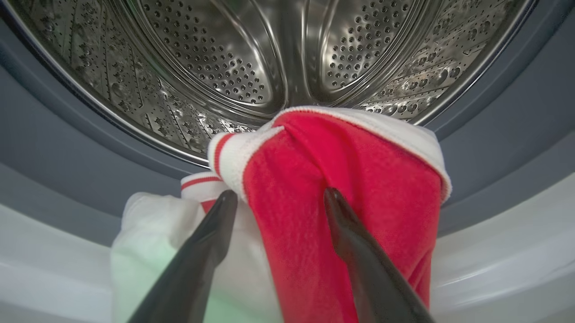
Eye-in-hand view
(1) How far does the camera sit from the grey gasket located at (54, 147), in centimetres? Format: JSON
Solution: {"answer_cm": 11.3}
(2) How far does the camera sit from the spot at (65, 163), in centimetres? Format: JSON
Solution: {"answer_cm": 11.3}
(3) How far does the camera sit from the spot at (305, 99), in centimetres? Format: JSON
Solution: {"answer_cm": 43.5}
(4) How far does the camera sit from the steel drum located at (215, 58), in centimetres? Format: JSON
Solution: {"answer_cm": 39.3}
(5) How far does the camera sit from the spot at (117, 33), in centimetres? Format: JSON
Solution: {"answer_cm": 31.0}
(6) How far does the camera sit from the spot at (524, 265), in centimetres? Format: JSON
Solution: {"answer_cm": 13.9}
